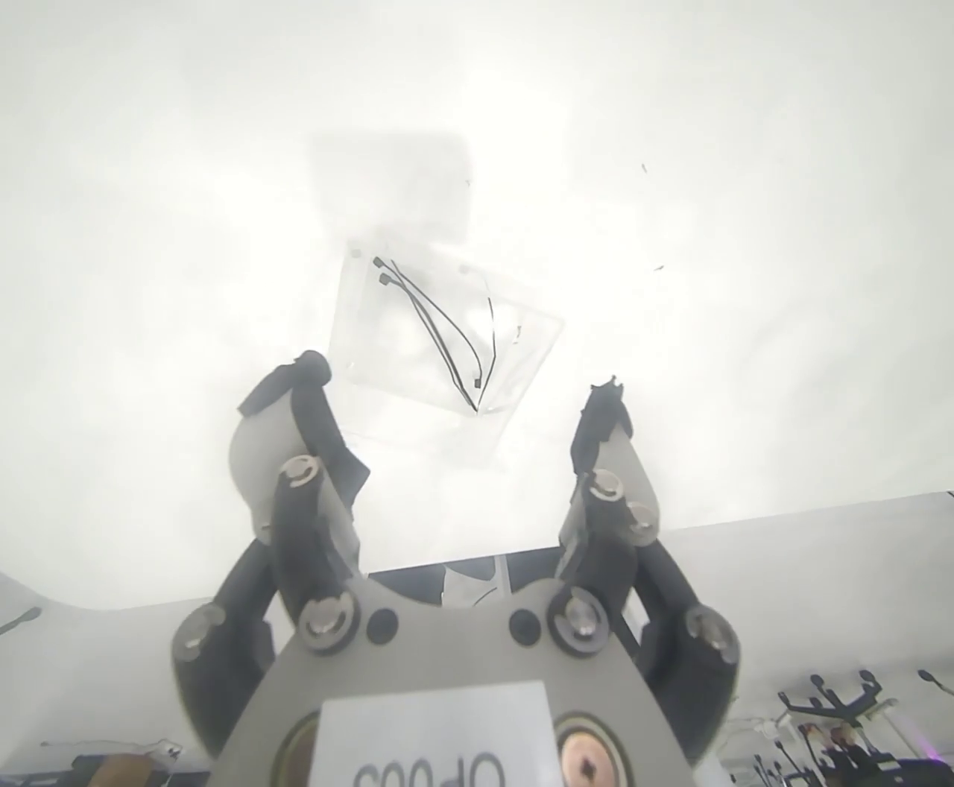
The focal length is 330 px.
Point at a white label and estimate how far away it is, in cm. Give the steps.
Pixel: (475, 736)
Edge pixels: (317, 734), (554, 734)
Apparent size = 554 - 317 = 237 px
Real size ≈ 3.4 cm
Depth = focal length · real size / apparent size = 330 · 3.4 / 237 = 4.7 cm
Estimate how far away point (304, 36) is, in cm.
12.2
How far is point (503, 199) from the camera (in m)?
0.15
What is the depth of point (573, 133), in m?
0.14
